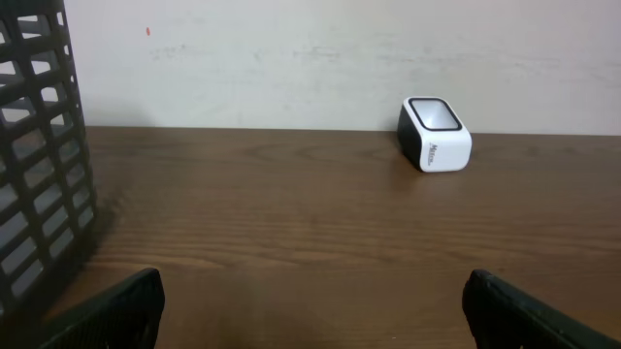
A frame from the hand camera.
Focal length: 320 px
Query: Depth estimate for the white barcode scanner at pixel x=434, y=135, please.
Result: 18.9 inches
Query: How much further away from here is the spot at x=452, y=171 than the spot at x=374, y=261?
Result: 7.0 inches
Query: In this picture, how far from the camera is the spot at x=368, y=260?
Result: 13.4 inches
Query: What's the difference between how far the spot at x=405, y=180 is and how far the spot at x=257, y=223 is from the camera?
Result: 4.1 inches
Query: Which is at less depth: the spot at x=257, y=311 or the spot at x=403, y=72?
Result: the spot at x=257, y=311
